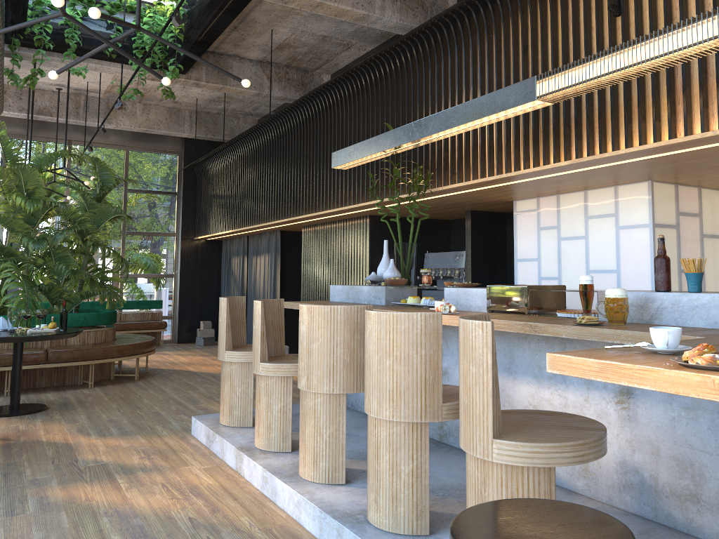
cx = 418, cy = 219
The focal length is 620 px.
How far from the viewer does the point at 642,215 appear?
4939 mm

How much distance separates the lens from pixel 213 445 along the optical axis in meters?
4.55

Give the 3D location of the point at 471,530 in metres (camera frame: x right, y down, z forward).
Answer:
(0.12, 0.71, 1.41)

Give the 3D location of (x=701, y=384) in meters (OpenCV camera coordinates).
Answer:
(0.65, 0.38, 1.43)

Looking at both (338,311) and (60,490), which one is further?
(60,490)

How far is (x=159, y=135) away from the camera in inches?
482

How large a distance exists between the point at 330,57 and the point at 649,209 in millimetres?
5641

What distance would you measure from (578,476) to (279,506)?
1.64 metres

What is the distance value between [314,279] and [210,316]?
4.59 metres

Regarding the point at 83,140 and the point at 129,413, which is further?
the point at 83,140

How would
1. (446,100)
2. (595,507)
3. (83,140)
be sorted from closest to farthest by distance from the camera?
(595,507) < (446,100) < (83,140)

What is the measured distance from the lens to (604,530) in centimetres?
141

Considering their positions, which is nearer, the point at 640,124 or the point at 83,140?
the point at 640,124

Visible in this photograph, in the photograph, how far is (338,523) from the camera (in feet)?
9.43

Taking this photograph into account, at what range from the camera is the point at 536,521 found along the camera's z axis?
57.9 inches

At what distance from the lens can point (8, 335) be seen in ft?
18.7

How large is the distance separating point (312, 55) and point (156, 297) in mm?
6133

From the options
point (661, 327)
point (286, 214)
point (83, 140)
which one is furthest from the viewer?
point (83, 140)

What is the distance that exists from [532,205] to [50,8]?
6.56 metres

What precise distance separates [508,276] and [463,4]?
3303mm

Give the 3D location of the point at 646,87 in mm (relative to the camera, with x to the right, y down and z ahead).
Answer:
(1392, -811, 3819)

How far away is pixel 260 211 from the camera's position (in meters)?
9.37

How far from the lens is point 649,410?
2.94 m
